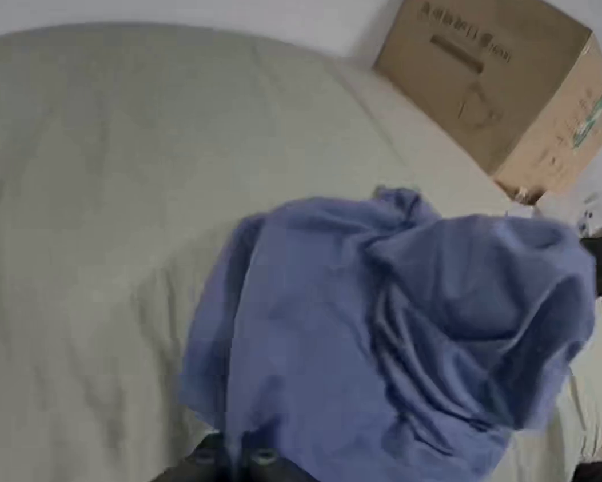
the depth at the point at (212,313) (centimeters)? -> 19.6
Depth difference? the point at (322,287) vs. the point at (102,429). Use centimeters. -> 11.7
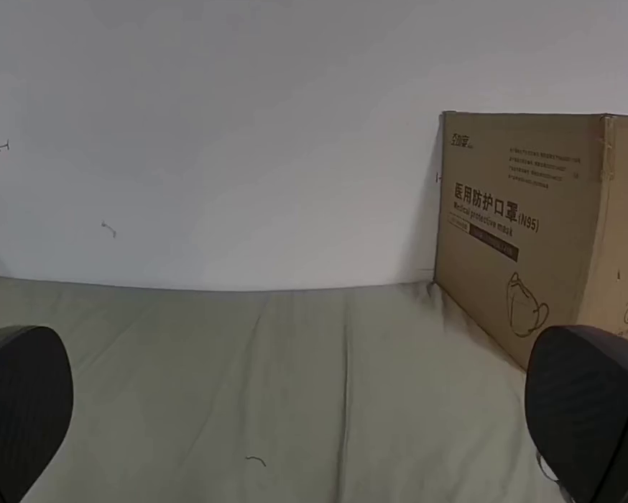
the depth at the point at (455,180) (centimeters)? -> 103.9
